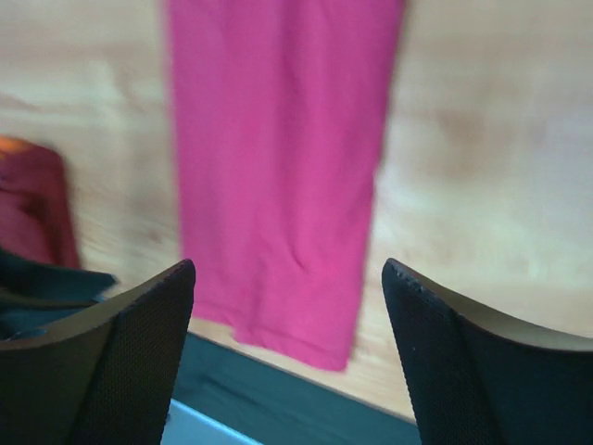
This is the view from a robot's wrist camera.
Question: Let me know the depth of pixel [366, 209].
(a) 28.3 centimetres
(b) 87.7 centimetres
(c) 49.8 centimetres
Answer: (a) 28.3 centimetres

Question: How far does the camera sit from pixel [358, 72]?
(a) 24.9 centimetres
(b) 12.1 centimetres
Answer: (a) 24.9 centimetres

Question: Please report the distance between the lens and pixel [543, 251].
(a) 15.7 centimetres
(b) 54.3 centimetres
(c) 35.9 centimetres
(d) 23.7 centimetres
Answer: (d) 23.7 centimetres

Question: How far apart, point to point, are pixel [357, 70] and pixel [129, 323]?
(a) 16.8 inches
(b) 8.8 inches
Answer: (b) 8.8 inches

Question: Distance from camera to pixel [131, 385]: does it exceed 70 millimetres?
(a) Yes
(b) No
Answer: (a) Yes

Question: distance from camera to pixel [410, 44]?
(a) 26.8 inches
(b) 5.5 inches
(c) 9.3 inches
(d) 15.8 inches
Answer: (c) 9.3 inches

